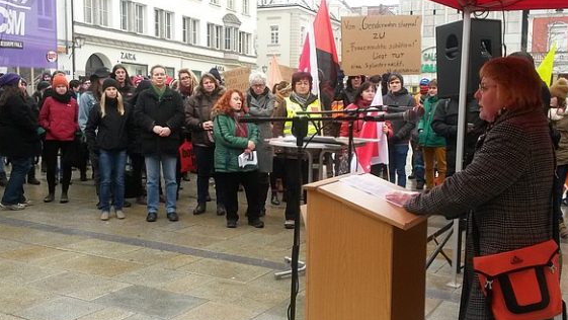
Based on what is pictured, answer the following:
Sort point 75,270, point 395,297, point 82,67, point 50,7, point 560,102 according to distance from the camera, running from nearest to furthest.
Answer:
point 395,297
point 75,270
point 560,102
point 50,7
point 82,67

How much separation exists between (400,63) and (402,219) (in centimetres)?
708

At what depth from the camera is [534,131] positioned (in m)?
2.39

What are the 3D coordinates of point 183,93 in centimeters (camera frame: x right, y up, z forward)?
(-165, 109, 994)

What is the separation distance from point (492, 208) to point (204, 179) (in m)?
6.35

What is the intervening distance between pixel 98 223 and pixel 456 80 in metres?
4.75

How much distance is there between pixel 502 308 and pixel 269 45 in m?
64.5

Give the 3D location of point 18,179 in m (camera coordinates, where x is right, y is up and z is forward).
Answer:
(-3.72, -0.28, 8.47)

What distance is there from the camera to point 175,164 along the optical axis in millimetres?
7894

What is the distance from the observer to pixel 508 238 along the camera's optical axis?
237 centimetres

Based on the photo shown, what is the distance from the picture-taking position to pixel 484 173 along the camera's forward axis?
234 centimetres

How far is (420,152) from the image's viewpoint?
11.8 meters

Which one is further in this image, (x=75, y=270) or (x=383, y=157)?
(x=383, y=157)

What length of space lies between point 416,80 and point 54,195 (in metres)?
41.4

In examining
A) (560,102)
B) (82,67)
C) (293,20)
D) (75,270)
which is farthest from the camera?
(293,20)

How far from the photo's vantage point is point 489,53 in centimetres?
520

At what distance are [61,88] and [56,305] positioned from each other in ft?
16.8

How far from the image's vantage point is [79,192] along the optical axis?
32.9 feet

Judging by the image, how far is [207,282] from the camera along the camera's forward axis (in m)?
5.28

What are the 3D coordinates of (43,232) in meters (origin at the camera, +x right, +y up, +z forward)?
(-2.84, -0.86, 7.11)

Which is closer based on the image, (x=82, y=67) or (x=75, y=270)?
(x=75, y=270)

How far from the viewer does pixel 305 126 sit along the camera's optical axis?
3017 millimetres

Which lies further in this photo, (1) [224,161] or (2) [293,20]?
(2) [293,20]
